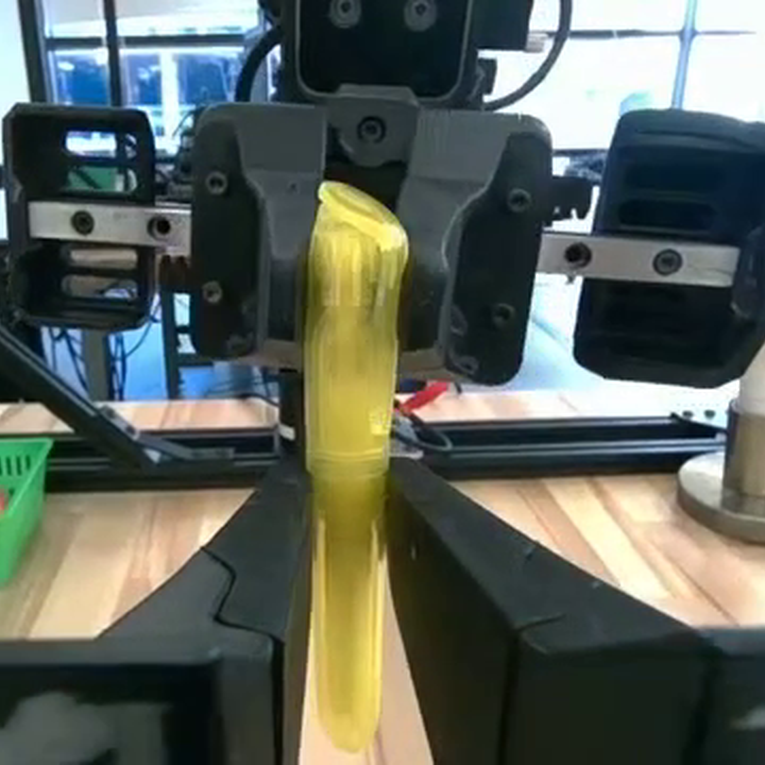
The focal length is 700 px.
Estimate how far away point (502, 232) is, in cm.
14.8
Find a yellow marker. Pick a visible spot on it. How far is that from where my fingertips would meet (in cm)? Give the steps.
Where the fingertips would meet: pixel (360, 495), depth ≈ 10.9 cm
Yellow marker: pixel (347, 511), depth ≈ 10.3 cm
Ahead = object depth - fingertip depth = 10.3 - 10.9 = -0.6 cm
Right of the fingertips ≈ -0.3 cm
Down from the fingertips ≈ 0.1 cm
Distance = sqrt(ahead^2 + right^2 + down^2) = sqrt((-0.6)^2 + (-0.3)^2 + 0.1^2) = 0.7 cm
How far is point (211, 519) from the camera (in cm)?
50.0
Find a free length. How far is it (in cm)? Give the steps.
Location: (358, 277)
Opposite edges: (307, 464), (387, 469)
Apparent size = sqrt((387 - 307)^2 + (469 - 464)^2) = 80 px
Physical size ≈ 1.2 cm
Depth = focal length * physical size / apparent size = 700 * 1.2 / 80 = 10.5 cm
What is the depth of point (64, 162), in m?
0.175
